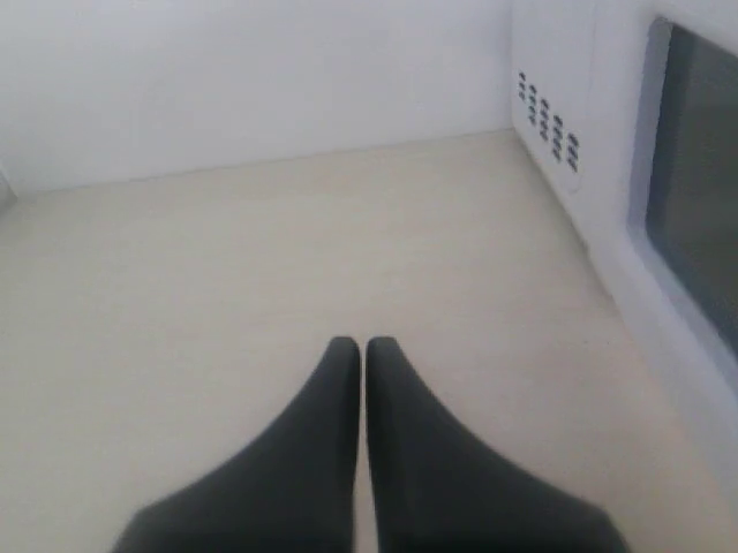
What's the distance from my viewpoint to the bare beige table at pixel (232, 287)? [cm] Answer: 48.4 cm
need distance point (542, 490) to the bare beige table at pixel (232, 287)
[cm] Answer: 44.5 cm
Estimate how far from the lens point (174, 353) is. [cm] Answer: 42.7 cm
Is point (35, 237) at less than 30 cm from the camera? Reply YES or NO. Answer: NO
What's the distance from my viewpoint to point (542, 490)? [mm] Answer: 60 mm
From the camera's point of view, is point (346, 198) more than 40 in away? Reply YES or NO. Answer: NO
